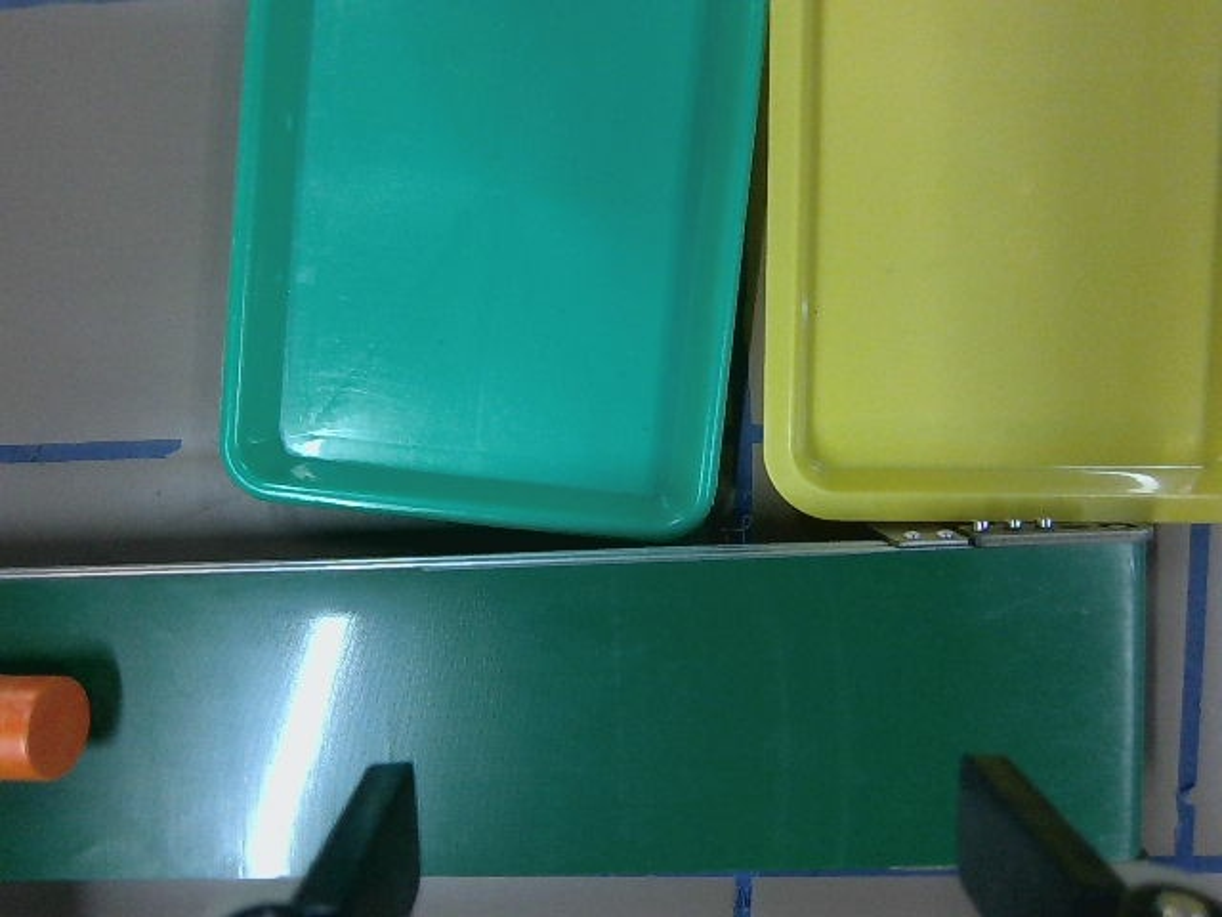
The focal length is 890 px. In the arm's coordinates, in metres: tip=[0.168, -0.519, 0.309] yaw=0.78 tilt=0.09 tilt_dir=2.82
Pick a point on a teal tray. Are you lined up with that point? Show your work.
Teal tray: pixel (489, 214)
Going straight down, the gripper lands at: (666, 570)
Error right in the picture ≈ -0.086 m
Error up in the picture ≈ 0.176 m
Picture right, in the arm's axes = (cos(yaw), sin(yaw)) = (cos(0.78), sin(0.78)) = (0.711, 0.703)
Picture up, in the arm's axes = (-sin(yaw), cos(yaw)) = (-0.703, 0.711)
Move = error right × picture right + error up × picture up = -0.086 × (0.711, 0.703) + 0.176 × (-0.703, 0.711) = (-0.185, 0.065) m
Goal = tip + move = (0.168, -0.519) + (-0.185, 0.065) = (-0.017, -0.454) m
Length of the move = √((-0.185)² + 0.065²) = 0.196 m
Lined up (within 0.02 m)? 0.196 ≥ 0.02, so no
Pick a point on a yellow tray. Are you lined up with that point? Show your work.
Yellow tray: pixel (995, 335)
Going straight down, the gripper lands at: (666, 570)
Error right in the picture ≈ 0.171 m
Error up in the picture ≈ 0.108 m
Picture right, in the arm's axes = (cos(yaw), sin(yaw)) = (cos(0.78), sin(0.78)) = (0.711, 0.703)
Picture up, in the arm's axes = (-sin(yaw), cos(yaw)) = (-0.703, 0.711)
Move = error right × picture right + error up × picture up = 0.171 × (0.711, 0.703) + 0.108 × (-0.703, 0.711) = (0.046, 0.197) m
Goal = tip + move = (0.168, -0.519) + (0.046, 0.197) = (0.214, -0.322) m
Length of the move = √(0.046² + 0.197²) = 0.202 m
Lined up (within 0.02 m)? 0.202 ≥ 0.02, so no
